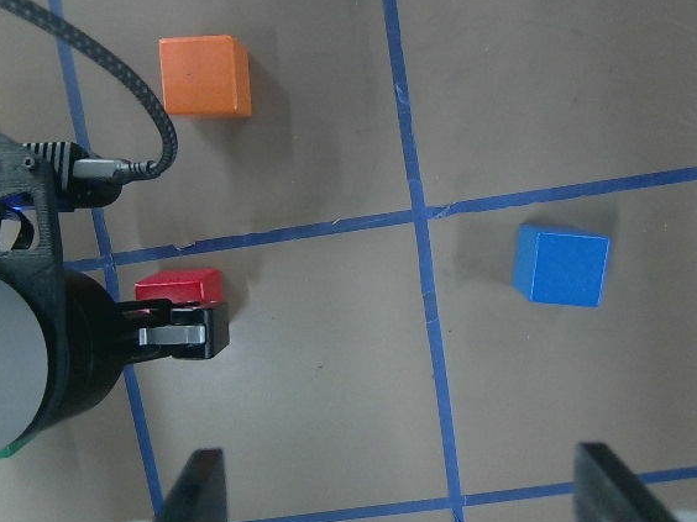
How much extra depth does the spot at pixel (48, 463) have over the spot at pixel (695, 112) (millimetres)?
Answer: 71 millimeters
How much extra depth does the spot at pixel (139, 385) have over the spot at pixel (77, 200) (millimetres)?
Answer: 186 millimeters
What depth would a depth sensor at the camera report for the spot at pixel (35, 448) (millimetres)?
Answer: 483 millimeters
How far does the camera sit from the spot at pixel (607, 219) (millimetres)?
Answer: 430 millimeters
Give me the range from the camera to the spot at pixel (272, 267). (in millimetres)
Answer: 447 millimeters
